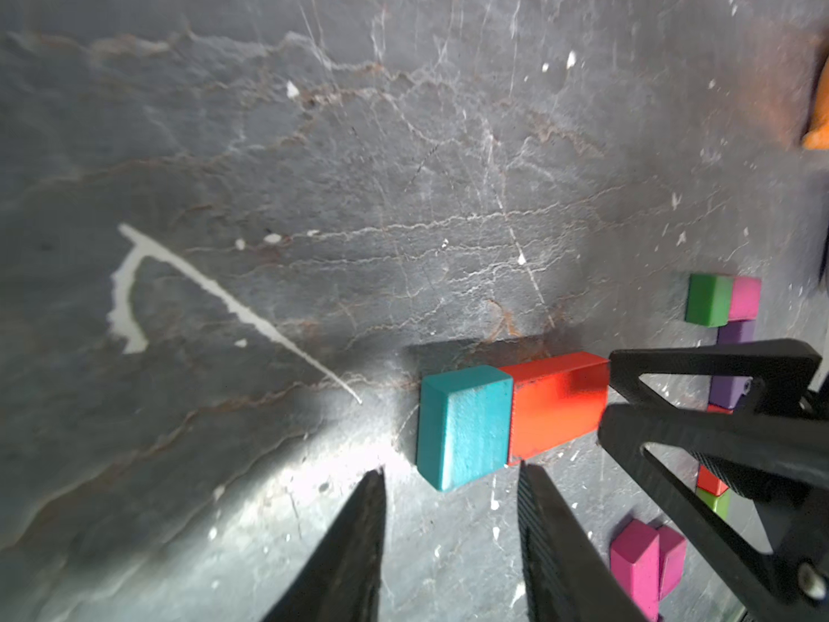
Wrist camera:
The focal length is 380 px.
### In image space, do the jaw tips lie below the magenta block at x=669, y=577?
no

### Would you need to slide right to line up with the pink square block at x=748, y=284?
yes

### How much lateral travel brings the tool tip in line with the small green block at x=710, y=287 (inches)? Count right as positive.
6.2

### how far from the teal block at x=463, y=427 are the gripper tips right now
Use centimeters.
2.5

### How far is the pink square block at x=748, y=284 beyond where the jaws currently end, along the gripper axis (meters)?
0.172

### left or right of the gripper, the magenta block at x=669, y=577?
right

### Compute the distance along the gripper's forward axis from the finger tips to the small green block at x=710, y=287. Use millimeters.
142

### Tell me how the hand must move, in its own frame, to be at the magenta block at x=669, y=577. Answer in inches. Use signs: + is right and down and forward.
(5.4, 7.0, 2.8)

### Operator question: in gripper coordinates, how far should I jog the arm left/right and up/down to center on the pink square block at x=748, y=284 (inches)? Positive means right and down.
(8.2, 1.3)

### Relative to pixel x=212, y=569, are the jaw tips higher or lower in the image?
higher

